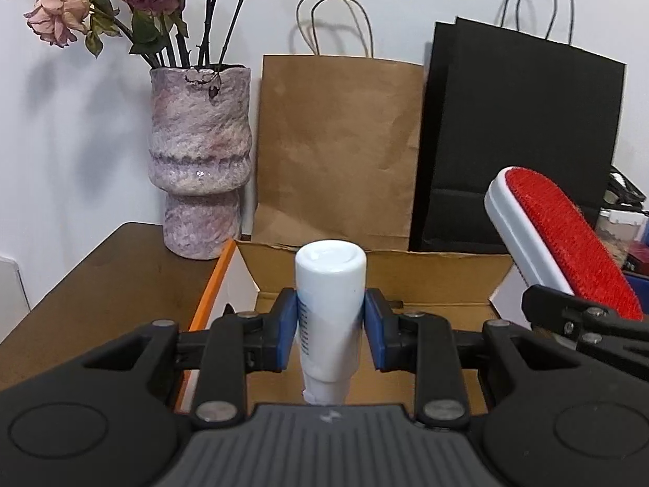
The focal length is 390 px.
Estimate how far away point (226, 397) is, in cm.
6.4
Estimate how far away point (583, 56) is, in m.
0.379
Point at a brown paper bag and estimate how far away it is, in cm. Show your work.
Position in the image: (338, 121)
Edge pixels: (260, 113), (419, 126)
Size in the image = √((419 − 260)² + (126 − 113)²) = 160 px
Real size ≈ 20.2 cm
Depth = focal length × real size / size in the image = 390 × 20.2 / 160 = 49.2 cm
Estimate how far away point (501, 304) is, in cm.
40.9
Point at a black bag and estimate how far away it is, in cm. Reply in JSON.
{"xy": [506, 97], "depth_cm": 40.3}
